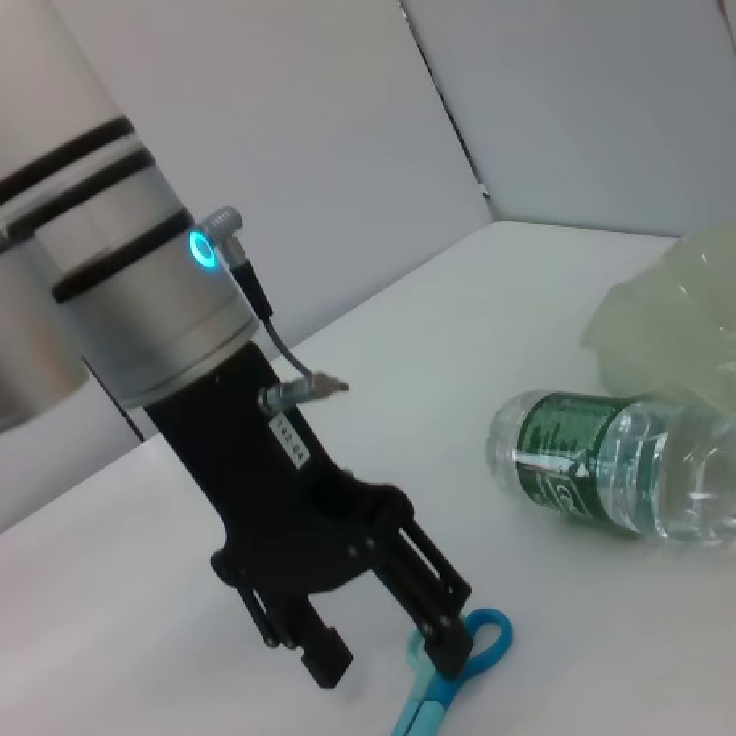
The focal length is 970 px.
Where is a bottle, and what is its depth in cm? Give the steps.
Position in the image: (664, 474)
Edges: (656, 541), (682, 407)
Size in pixels = sqrt((682 - 656)**2 + (541 - 407)**2) = 136 px
True size ~ 6.1 cm
Depth = focal length * true size / size in pixels = 970 * 6.1 / 136 = 43.5 cm
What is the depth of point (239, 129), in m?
0.855
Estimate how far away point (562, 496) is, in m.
0.462
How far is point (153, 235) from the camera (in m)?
0.325
